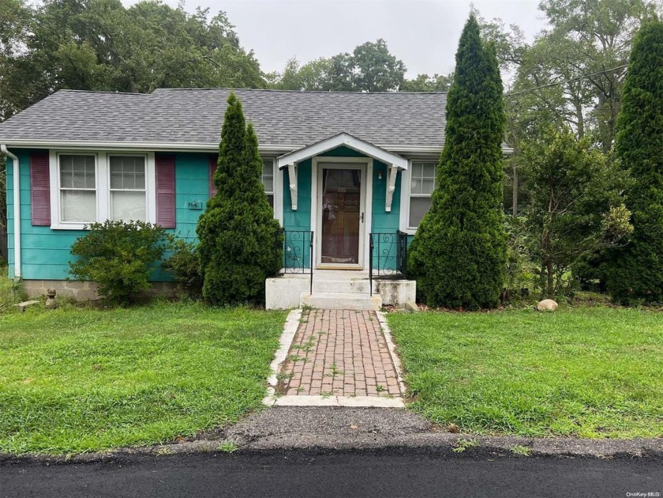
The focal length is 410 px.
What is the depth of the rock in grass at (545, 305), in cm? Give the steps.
Edge pixels: (536, 305), (558, 305)
Actual size ≈ 35.6 cm
Size in the image = 558 - 536 = 22 px
Depth = focal length * actual size / size in the image = 410 * 35.6 / 22 = 663.5 cm
